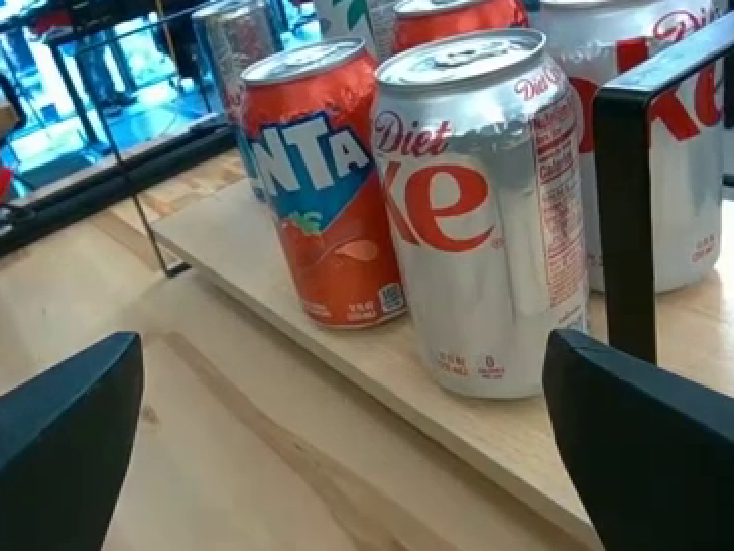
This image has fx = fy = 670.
[request] To open up the sideways distance to the Diet Coke, should the arm shift left or right as seen by the wrist camera?
[reply] left
[request] Does the Diet Coke sit sideways between the orange Fanta and the image's right edge?
[reply] yes
